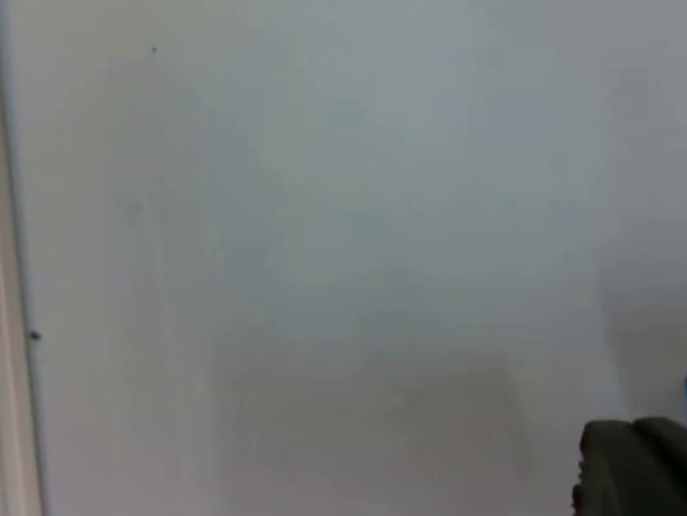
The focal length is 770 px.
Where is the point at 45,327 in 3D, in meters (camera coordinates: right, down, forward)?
(-0.056, 0.013, 0.145)

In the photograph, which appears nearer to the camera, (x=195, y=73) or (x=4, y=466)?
(x=4, y=466)

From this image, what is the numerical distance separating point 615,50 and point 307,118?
0.075 meters

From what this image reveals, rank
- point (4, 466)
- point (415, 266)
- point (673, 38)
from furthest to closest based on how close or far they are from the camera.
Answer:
point (673, 38)
point (415, 266)
point (4, 466)

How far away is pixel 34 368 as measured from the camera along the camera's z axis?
0.143 metres

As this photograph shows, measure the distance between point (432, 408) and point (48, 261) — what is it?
0.081m

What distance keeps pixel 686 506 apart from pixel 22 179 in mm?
126

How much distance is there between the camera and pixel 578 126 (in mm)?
175

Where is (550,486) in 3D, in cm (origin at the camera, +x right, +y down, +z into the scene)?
(4.2, 4.6, 15.7)

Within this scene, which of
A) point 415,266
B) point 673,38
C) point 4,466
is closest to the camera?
point 4,466

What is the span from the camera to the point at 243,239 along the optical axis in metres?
0.156

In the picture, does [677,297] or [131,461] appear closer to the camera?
[131,461]

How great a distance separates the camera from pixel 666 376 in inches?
6.54

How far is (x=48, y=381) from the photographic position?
5.65 inches

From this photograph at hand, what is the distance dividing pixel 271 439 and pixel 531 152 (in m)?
0.084

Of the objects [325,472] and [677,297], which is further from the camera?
[677,297]

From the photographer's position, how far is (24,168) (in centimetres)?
15.0

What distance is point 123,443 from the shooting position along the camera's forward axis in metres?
0.144

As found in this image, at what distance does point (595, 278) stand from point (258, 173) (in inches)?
2.98

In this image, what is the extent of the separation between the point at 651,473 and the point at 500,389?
0.199 feet

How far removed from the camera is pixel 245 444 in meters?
0.148

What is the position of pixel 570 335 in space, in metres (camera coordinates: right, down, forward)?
(0.048, 0.016, 0.164)

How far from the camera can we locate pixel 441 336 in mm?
159
